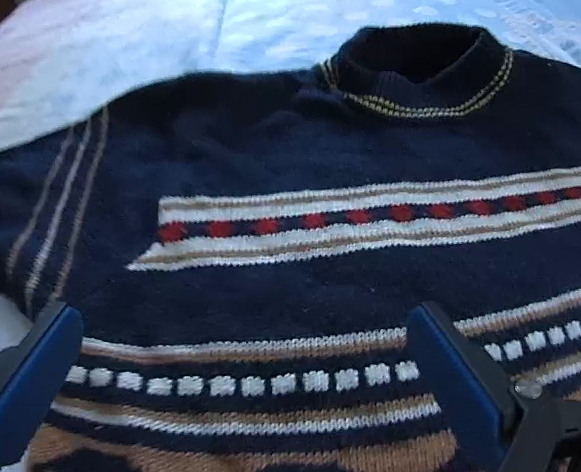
Operator: For this image, is the camera closer to pixel (548, 103) or not, when compared with the bed at (139, 14)? True or false?
Robot: true
Operator: I'm trying to figure out if pixel (152, 448) or pixel (450, 158) is closer to the camera. Which?
Robot: pixel (152, 448)
Operator: I want to know how far pixel (530, 237) is from the camera.
Robot: 18.5 centimeters
Operator: Give the depth of pixel (186, 330) relative to the camera.
Robot: 16.3 centimeters
Operator: Work out how far pixel (436, 278) is from the camera's viewpoint.
Robot: 17.5 centimeters
Operator: Let me know the depth of pixel (351, 305).
Robot: 17.0 centimeters
Operator: What's the spatial distance between pixel (436, 278) and the bed at (139, 14)?
Robot: 51.5 centimeters
